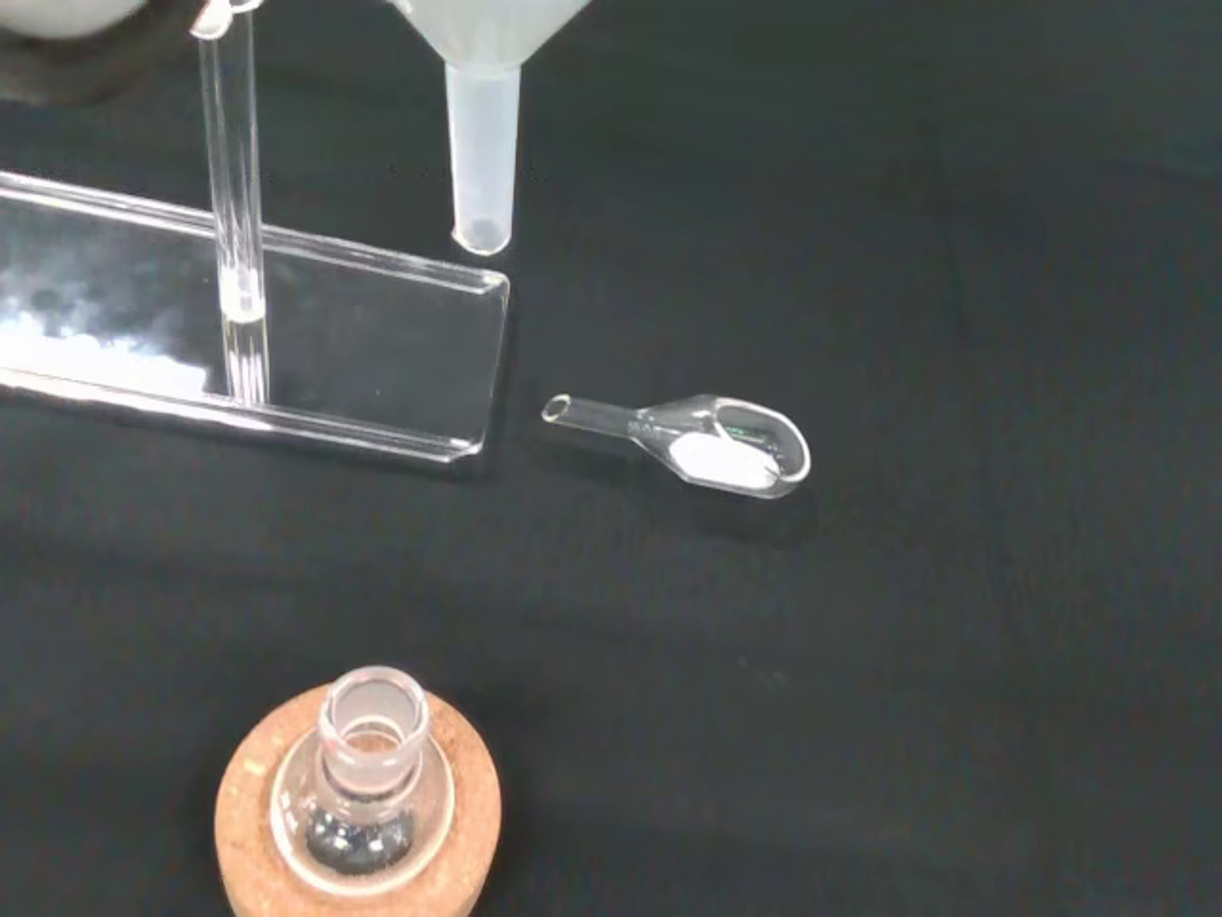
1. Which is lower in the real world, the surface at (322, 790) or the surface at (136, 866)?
The surface at (136, 866) is lower.
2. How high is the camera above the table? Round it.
It's 36 centimetres up.
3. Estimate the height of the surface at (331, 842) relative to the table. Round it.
It's 4 centimetres up.
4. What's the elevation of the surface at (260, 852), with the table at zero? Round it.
It's 3 centimetres up.
